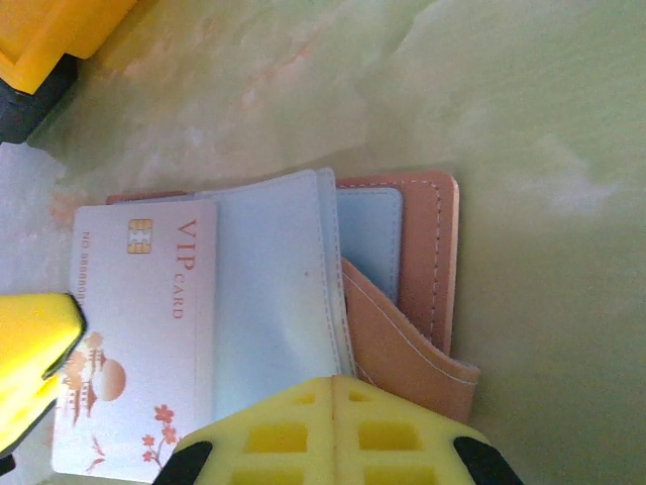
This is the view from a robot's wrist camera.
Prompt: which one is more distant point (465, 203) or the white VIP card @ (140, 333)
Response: the white VIP card @ (140, 333)

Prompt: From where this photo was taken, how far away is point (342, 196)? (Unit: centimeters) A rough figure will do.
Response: approx. 10cm

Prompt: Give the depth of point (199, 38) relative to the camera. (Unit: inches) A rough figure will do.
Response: approx. 6in

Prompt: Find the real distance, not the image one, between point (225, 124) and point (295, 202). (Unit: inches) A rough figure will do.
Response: approx. 2in

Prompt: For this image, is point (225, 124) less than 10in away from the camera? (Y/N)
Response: Y

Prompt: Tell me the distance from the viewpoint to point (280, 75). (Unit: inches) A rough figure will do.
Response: approx. 5in

